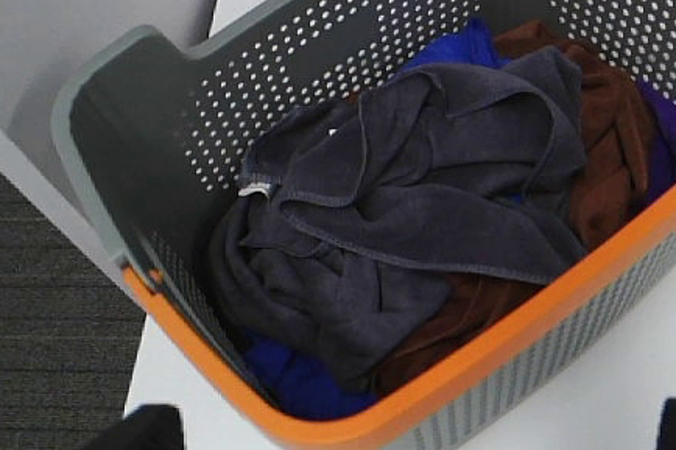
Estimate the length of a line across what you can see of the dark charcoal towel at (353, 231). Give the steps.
True span: about 26.5 cm
Edges: (218, 304), (578, 113)
Span in the image = sqrt((578 - 218)^2 + (304 - 113)^2) = 408 px
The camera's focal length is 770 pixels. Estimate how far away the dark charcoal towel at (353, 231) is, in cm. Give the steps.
Distance = focal length * true span / span in the image = 770 * 26.5 / 408 = 50.0 cm
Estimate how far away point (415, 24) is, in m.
0.57
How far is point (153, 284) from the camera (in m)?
0.35
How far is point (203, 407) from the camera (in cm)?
52.7
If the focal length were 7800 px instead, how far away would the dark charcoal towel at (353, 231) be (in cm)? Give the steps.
Distance = focal length * true span / span in the image = 7800 * 26.5 / 408 = 506.6 cm
